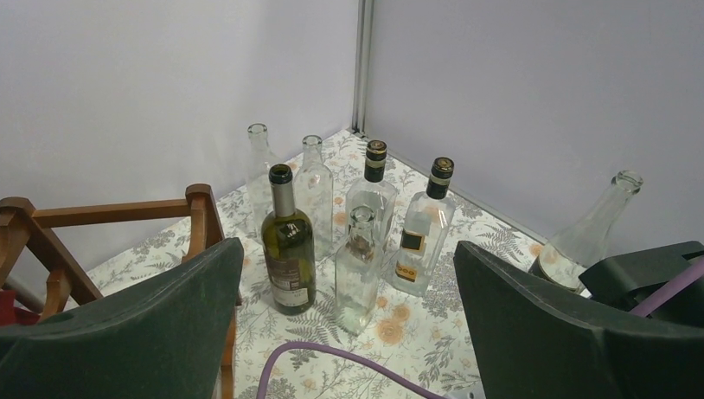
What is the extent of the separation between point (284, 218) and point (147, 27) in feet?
1.178

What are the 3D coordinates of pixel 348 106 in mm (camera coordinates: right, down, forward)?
(-10, -253, 1018)

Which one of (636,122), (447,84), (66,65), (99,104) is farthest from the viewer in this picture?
(447,84)

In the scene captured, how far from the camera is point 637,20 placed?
54.5cm

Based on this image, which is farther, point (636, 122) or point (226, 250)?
point (636, 122)

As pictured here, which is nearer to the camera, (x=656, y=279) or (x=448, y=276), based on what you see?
(x=656, y=279)

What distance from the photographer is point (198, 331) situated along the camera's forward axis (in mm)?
105

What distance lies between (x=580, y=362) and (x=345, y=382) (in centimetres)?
54.9

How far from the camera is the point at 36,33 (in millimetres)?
465

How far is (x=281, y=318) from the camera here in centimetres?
62.6

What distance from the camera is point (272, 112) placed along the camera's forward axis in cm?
82.4

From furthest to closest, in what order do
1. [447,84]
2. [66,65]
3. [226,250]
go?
[447,84] → [66,65] → [226,250]

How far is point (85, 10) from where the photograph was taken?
489 mm

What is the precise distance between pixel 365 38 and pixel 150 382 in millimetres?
921

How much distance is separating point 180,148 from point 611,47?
2.493 ft

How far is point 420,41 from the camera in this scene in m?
0.812

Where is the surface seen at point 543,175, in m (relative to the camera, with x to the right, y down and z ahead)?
(0.401, -0.051, 0.770)

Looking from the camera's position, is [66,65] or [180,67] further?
[180,67]

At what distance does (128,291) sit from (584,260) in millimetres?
594

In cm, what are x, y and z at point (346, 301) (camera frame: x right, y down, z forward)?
(-0.8, 15.3, 55.9)

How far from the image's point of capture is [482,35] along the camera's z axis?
71.5 cm

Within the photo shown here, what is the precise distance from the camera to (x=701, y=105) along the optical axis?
1.781 feet

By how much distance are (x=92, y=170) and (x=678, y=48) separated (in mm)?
912
